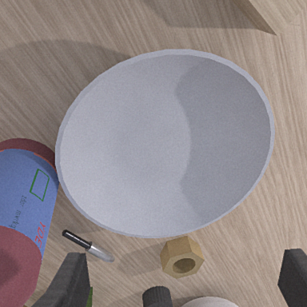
[INFO] the bottle at pixel <5, 225>–point <34, 85> distance (inches): 3.6
[INFO] the cap at pixel <157, 297> range from camera (inches): 12.2
[INFO] the bowl at pixel <165, 143> camera distance (inches): 8.3
[INFO] the nut at pixel <178, 252> depth (inches): 10.5
[INFO] depth to point <132, 231> (inches): 8.9
